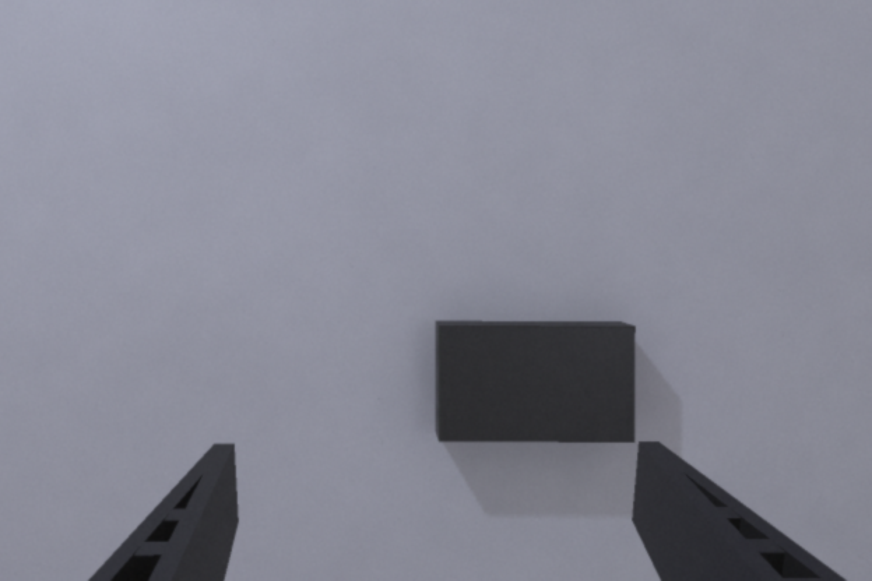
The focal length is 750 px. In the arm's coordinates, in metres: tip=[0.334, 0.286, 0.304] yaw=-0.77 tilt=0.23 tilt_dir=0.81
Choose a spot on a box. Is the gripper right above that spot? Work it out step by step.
Box: pixel (534, 381)
Going straight down, the gripper lands at: (399, 332)
Gap right in the picture ≈ 0.056 m
Gap up in the picture ≈ -0.019 m
Picture right, in the arm's axes = (cos(yaw), sin(yaw)) = (cos(-0.77), sin(-0.77)) = (0.718, -0.696)
Picture up, in the arm's axes = (-sin(yaw), cos(yaw)) = (0.696, 0.718)
Move = gap right * picture right + gap up * picture up = 0.056 * (0.718, -0.696) + (-0.019) * (0.696, 0.718) = (0.027, -0.053) m
Target = tip + move = (0.334, 0.286) + (0.027, -0.053) = (0.361, 0.233) m
Distance to move = sqrt(0.027^2 + (-0.053)^2) = 0.059 m
Lined up (within 0.02 m)? 0.059 >= 0.02, so no
